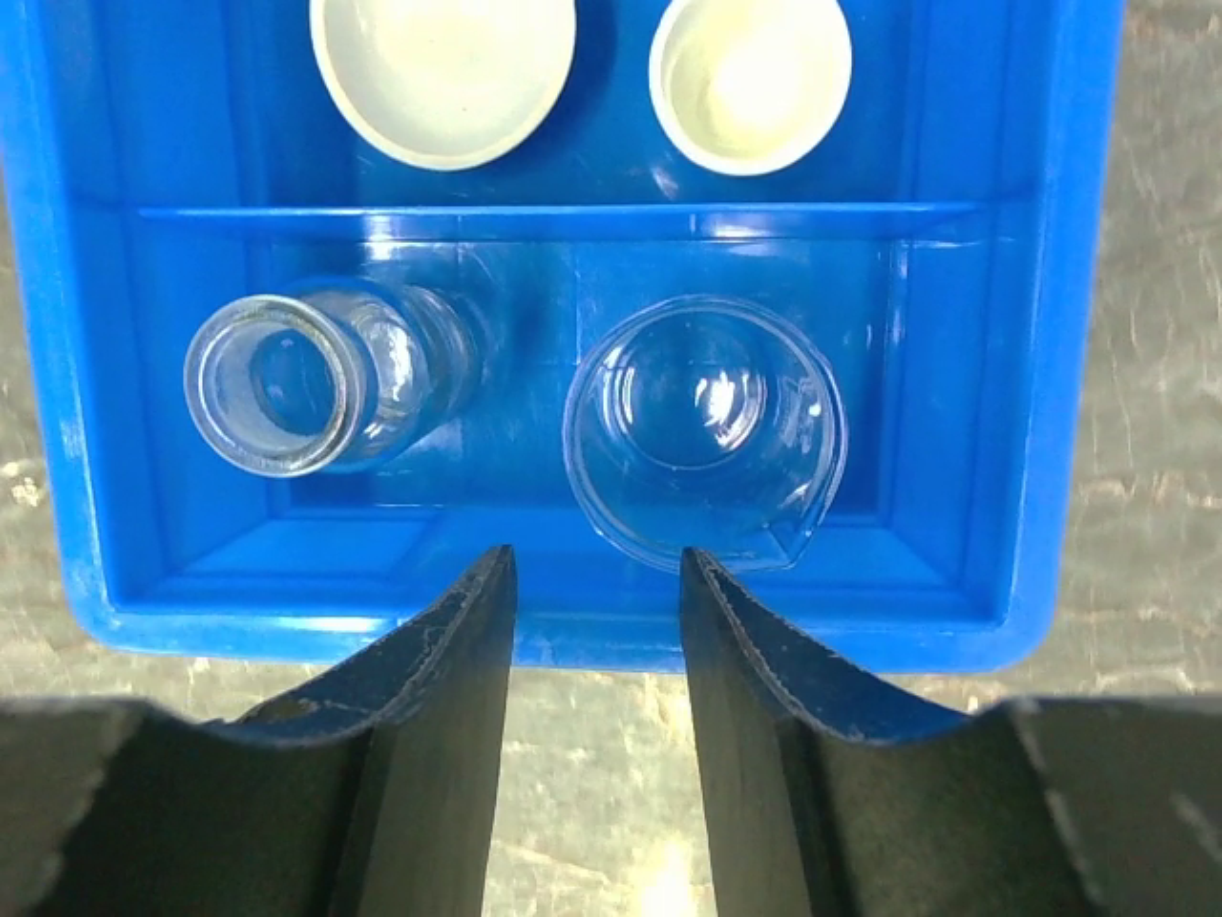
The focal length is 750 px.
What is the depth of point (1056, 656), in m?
0.233
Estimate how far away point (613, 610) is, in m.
0.160
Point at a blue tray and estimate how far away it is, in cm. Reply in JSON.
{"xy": [188, 172], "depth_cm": 17.1}
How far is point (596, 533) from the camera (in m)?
0.201
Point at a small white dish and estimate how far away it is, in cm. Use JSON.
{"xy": [443, 81], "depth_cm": 19.2}
